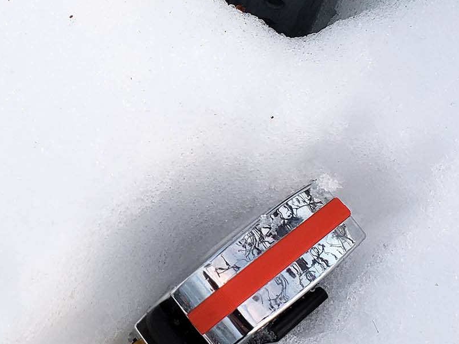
Where along the depth axis is the chrome metal casing, counting from the camera? Answer: about 390 millimeters
Could you estimate how far the spot at (77, 201) is from the camera? Answer: about 408 millimeters
Report the depth value at the orange rubber grip strip. Answer: about 389 millimeters
How far does the spot at (302, 89) lie from the point of view of this shot? Answer: about 417 millimeters
depth from camera for the spot at (140, 253) Answer: about 417 millimeters
I'd like the distance from the camera to the spot at (448, 45). Answer: about 416 millimeters
Not the pixel distance, the real one: how far is the orange rubber grip strip @ (269, 266) from the chrome metal casing @ (275, 286)? Answer: about 8 millimeters
